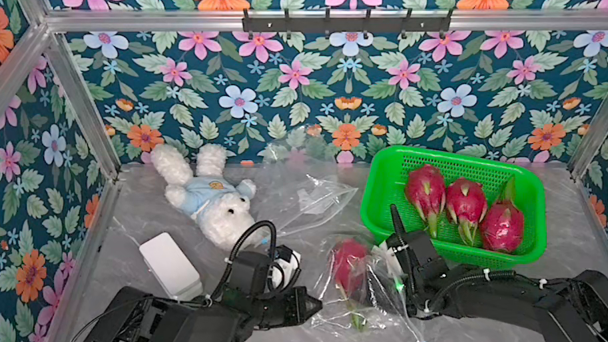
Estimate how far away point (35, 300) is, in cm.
95.7
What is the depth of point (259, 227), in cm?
80.1
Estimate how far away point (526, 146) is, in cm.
121.3
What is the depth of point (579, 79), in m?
1.070
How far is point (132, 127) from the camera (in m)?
1.164
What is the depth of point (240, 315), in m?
0.723
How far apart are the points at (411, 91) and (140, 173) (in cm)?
69.2
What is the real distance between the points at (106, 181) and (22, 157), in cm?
33.2
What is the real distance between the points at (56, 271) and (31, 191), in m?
0.186
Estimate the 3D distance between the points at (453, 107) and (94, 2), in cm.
78.4
